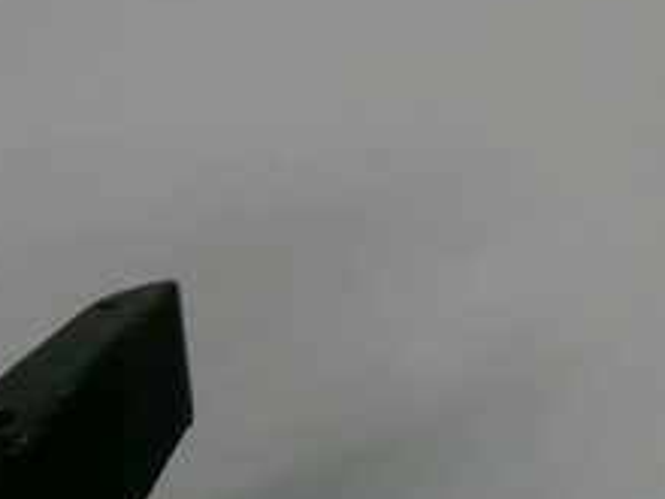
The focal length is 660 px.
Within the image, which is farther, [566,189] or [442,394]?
[566,189]

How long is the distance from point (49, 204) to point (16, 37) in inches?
3.02

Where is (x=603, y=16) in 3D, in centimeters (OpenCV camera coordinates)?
(11.2, -9.7, 26.4)

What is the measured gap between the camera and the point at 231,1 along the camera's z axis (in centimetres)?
25.0

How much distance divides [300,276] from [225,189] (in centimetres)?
3.7

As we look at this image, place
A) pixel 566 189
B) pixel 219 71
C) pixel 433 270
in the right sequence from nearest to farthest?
pixel 433 270 → pixel 566 189 → pixel 219 71

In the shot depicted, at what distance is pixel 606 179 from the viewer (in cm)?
20.3

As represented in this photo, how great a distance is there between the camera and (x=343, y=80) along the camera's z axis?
225mm

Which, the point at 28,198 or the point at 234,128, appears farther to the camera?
the point at 234,128

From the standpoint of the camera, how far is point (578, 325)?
0.17 meters

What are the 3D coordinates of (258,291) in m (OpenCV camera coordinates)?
(-0.018, 0.011, 0.170)

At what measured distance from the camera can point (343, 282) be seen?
0.17m

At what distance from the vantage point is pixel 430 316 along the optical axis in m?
0.17

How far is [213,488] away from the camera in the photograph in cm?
13.9

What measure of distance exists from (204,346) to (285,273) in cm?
2.9

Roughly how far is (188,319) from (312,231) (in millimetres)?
41

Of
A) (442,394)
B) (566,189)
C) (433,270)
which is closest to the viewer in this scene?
(442,394)

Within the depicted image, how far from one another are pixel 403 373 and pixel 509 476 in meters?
0.03

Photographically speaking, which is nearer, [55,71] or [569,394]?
[569,394]

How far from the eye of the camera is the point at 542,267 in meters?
0.18

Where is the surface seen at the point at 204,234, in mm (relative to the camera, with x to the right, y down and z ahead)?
(-34, -4, 181)

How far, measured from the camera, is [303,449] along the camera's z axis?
145 mm

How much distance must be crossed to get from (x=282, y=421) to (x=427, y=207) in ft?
0.25
